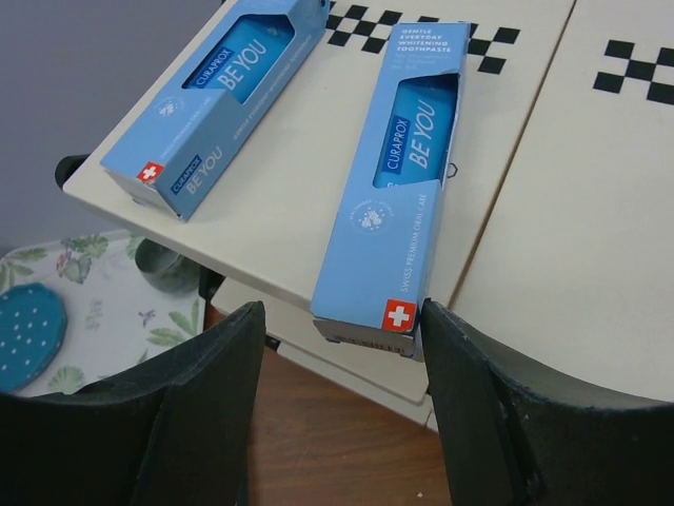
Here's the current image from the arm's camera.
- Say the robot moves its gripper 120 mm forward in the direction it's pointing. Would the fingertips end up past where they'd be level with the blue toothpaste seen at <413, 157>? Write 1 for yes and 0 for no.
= 1
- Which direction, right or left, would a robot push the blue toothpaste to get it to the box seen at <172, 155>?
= left
